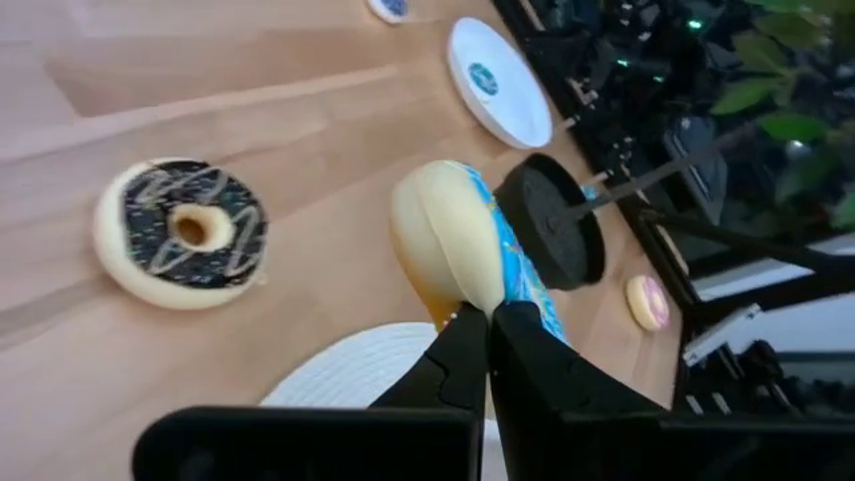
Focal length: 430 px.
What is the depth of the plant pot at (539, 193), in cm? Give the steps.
Real size ≈ 11.3 cm
Edges: (521, 163), (587, 283)
Size in pixels = sqrt((587 - 521)^2 + (283 - 163)^2) = 137 px
Distance from the camera = focal length * real size / size in pixels = 430 * 11.3 / 137 = 35.5 cm
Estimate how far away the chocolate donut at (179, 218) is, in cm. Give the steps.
Real size ≈ 7.6 cm
Edges: (175, 308), (185, 160)
Size in pixels = sqrt((185 - 175)^2 + (308 - 160)^2) = 148 px
Distance from the camera = focal length * real size / size in pixels = 430 * 7.6 / 148 = 22.1 cm
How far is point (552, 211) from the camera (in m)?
0.375
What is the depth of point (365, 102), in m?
0.388
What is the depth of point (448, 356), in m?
0.074
